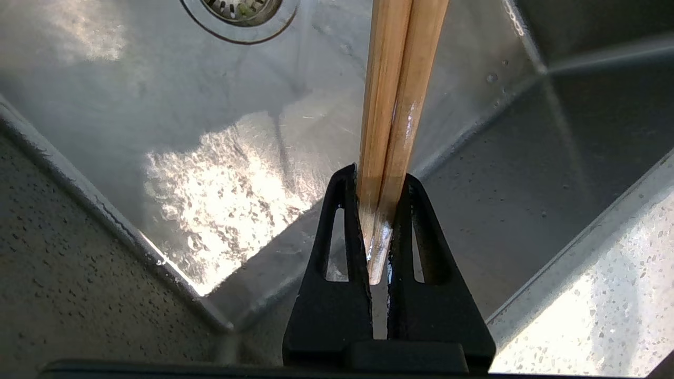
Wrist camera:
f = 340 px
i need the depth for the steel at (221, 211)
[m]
about 0.344 m

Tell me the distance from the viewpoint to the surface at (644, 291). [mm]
about 203 mm

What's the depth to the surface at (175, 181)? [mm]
about 327 mm

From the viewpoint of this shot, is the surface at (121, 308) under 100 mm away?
nope

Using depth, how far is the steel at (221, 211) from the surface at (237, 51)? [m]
about 0.158 m

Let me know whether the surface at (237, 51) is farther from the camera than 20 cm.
yep

